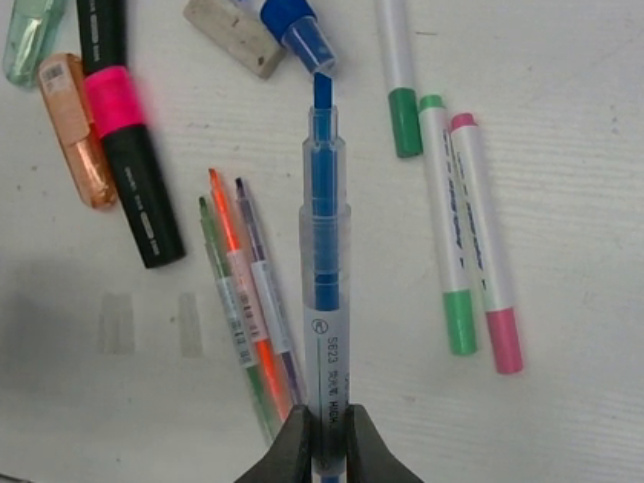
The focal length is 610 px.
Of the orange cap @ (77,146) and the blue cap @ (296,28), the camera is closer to the blue cap.
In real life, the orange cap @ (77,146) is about 8.5 cm long.
